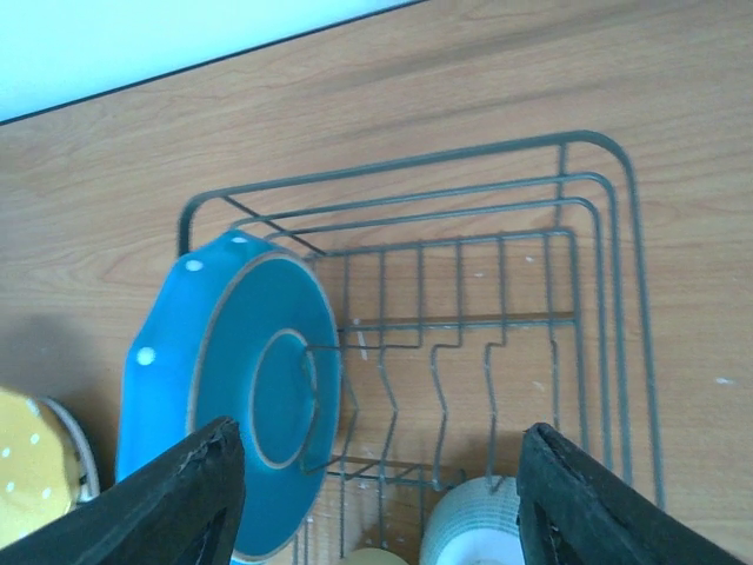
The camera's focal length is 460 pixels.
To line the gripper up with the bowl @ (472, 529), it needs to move 5.3 centimetres to the right.
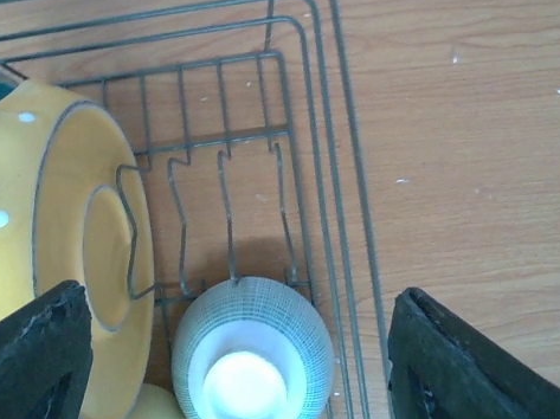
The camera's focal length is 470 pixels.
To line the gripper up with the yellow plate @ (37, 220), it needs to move 7.9 centimetres to the left.
